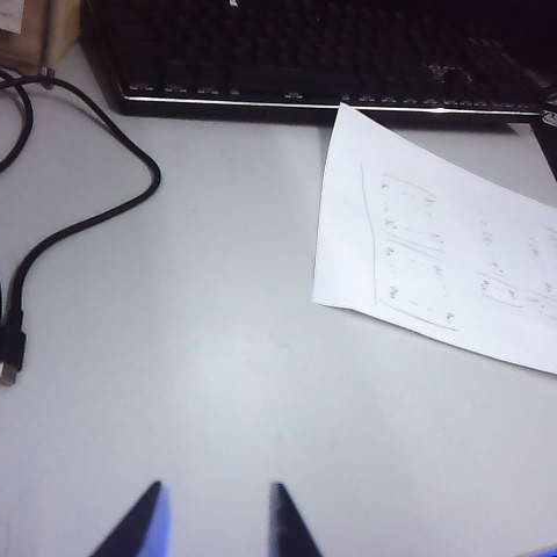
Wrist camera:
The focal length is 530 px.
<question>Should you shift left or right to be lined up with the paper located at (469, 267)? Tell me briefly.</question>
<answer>The paper located at (469, 267)? right.</answer>
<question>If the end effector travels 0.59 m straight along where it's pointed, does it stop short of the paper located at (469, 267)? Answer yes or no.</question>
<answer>no</answer>
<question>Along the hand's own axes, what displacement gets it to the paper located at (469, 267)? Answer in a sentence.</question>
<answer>It's 0.143 m right, 0.088 m down and 0.256 m forward in the gripper's frame.</answer>
